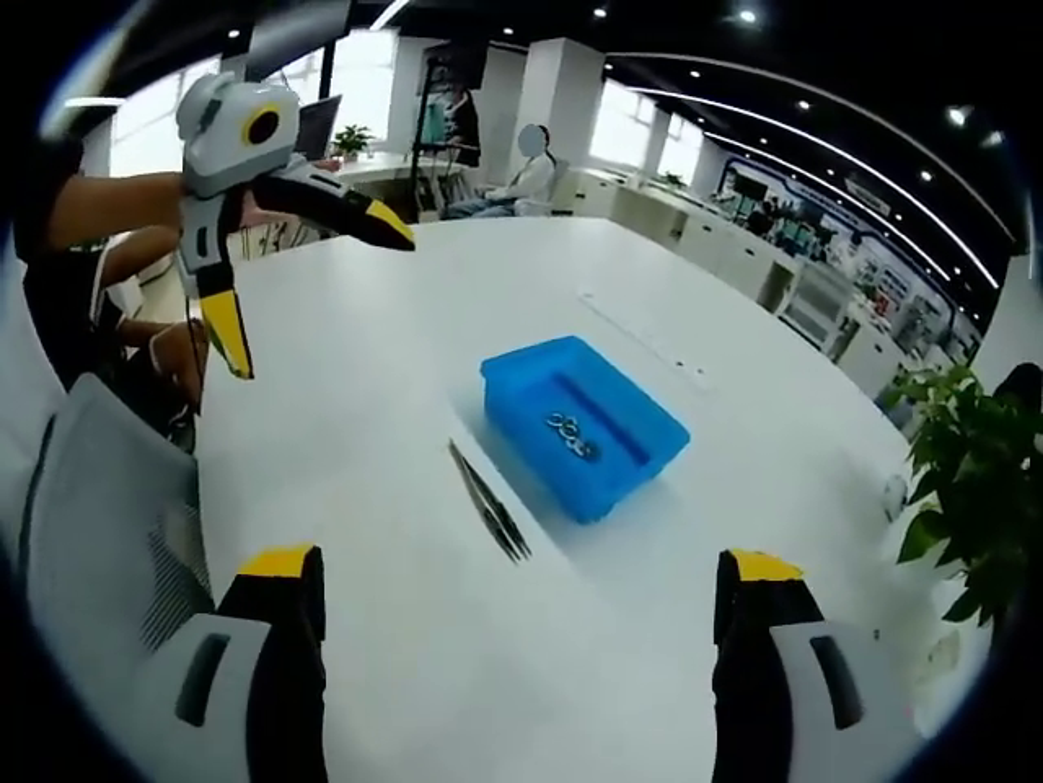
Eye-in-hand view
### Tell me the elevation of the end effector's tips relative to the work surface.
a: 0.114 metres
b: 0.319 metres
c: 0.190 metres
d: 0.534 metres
a

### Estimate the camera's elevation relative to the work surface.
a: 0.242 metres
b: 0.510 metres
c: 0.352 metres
a

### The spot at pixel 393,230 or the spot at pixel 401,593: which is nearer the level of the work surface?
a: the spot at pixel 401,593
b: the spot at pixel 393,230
a

